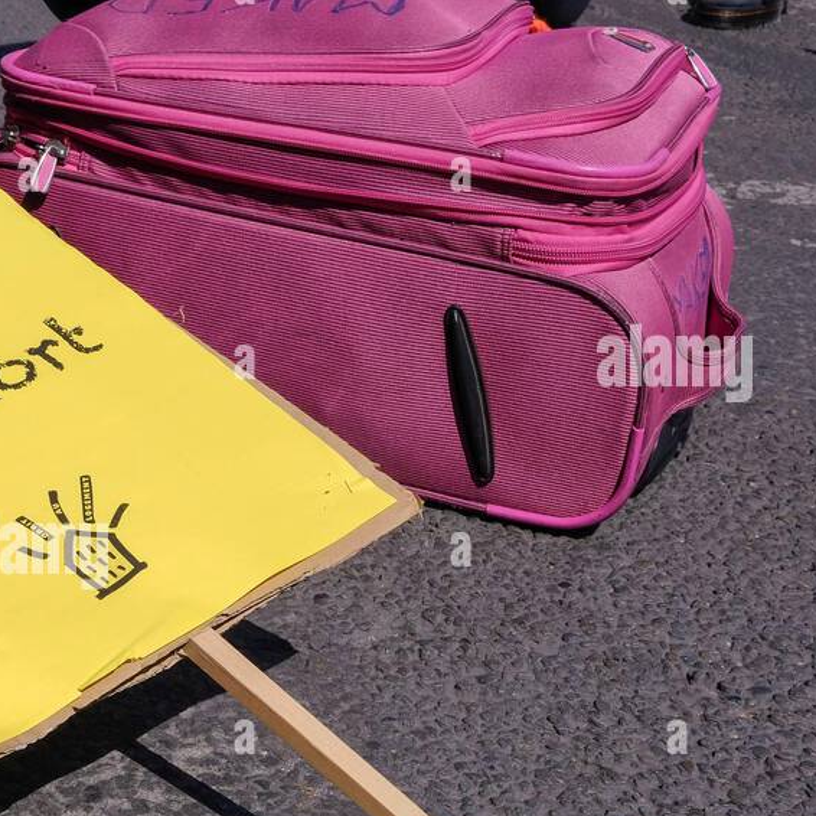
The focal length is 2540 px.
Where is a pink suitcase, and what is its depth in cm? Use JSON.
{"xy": [402, 221], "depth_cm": 189.7}
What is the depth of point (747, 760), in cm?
174.0
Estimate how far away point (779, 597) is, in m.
1.934
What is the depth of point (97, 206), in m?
2.034
